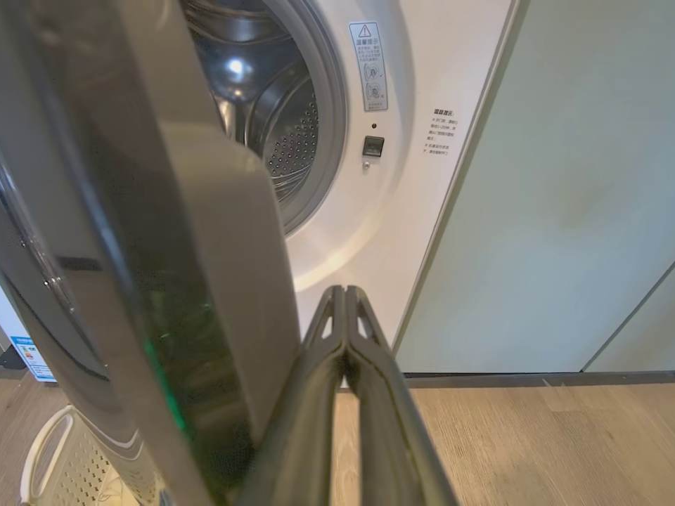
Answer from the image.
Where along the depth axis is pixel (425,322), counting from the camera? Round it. 56cm.
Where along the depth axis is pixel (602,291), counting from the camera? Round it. 55cm.
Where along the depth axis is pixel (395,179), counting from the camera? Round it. 40cm.
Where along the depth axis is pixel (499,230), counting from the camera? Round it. 45cm.
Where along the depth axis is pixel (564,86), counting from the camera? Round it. 35cm.
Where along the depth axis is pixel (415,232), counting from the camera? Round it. 45cm.
